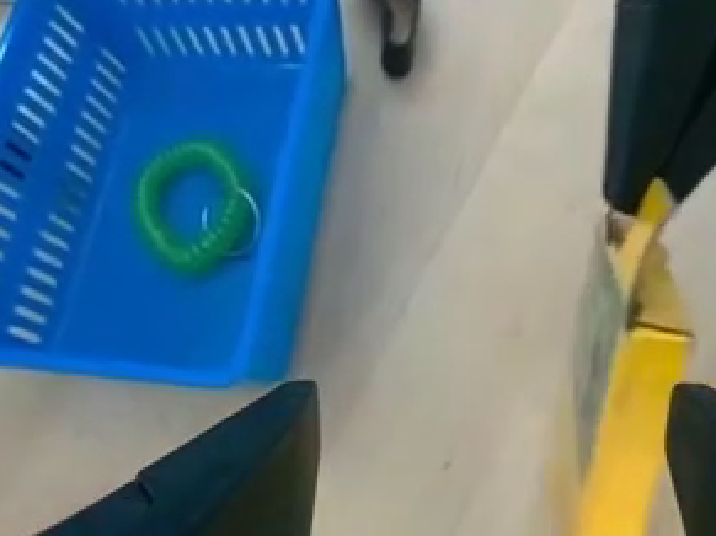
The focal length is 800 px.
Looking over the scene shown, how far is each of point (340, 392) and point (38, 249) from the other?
118mm

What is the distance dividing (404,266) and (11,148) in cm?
13.8

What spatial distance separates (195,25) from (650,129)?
21.9cm

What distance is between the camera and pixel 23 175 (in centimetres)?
28.0

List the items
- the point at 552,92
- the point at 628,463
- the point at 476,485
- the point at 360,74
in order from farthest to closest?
the point at 360,74 > the point at 552,92 > the point at 476,485 > the point at 628,463

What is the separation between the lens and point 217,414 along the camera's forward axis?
26.6cm

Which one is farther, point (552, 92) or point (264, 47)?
point (264, 47)

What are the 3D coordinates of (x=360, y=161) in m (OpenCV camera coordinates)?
(0.002, -0.039, 0.290)

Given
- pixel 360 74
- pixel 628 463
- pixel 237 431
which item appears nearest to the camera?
pixel 237 431

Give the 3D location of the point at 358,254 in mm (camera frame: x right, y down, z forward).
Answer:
(1, -5, 276)

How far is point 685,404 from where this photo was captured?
0.323ft

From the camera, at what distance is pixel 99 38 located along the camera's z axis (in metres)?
0.311

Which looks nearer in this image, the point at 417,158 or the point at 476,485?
the point at 476,485

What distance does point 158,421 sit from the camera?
0.270 m

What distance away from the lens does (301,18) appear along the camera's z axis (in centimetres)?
29.0

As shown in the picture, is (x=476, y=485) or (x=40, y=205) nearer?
(x=476, y=485)

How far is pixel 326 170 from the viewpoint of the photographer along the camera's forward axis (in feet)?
0.927

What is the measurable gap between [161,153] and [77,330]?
2.77 inches

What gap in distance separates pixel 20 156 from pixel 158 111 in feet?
0.190

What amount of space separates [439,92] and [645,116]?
0.173 metres

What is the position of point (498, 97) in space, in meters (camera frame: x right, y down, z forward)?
(0.051, -0.062, 0.286)

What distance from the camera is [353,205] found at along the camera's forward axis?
0.284m

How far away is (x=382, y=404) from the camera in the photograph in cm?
25.2
